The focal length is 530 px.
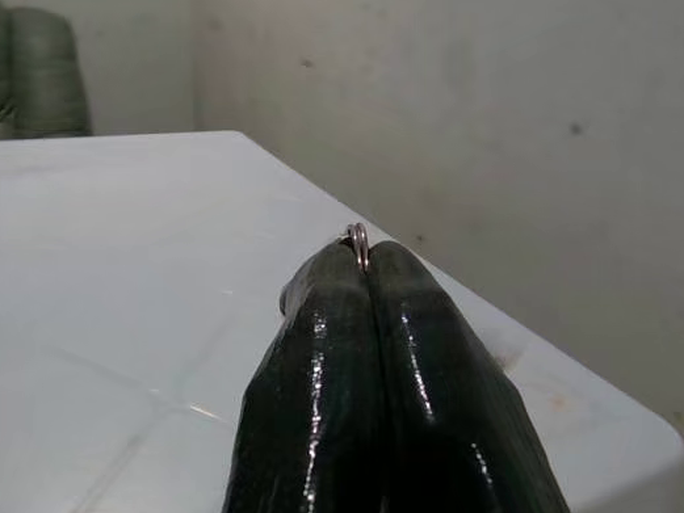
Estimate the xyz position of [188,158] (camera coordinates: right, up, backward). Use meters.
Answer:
(-0.232, 0.149, -0.794)

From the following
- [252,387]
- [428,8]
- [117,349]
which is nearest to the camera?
[252,387]

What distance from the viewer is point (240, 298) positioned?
0.386m

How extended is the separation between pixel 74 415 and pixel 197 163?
1.839 feet

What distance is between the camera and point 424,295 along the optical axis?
0.074 m

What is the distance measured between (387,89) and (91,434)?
65.0cm

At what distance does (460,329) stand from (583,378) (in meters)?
0.292

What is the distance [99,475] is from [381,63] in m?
0.689

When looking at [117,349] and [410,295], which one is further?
[117,349]

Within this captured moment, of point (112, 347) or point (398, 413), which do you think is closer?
point (398, 413)

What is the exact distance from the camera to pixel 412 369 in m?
0.064

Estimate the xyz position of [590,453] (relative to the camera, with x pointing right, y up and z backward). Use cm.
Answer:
(11.8, -9.3, -26.3)

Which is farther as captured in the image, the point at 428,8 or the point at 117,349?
the point at 428,8

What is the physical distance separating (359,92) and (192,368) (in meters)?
0.620

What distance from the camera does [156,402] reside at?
279 millimetres

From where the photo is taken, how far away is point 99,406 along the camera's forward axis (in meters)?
0.275

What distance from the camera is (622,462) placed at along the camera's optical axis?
0.261 m

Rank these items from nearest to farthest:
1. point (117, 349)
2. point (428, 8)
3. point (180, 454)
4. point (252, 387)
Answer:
1. point (252, 387)
2. point (180, 454)
3. point (117, 349)
4. point (428, 8)

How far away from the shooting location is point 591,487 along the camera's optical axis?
0.249 meters

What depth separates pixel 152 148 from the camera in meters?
0.821

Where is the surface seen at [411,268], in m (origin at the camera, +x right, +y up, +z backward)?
(0.011, -0.002, -0.085)

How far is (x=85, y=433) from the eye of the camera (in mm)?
257

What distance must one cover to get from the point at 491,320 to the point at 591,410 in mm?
96
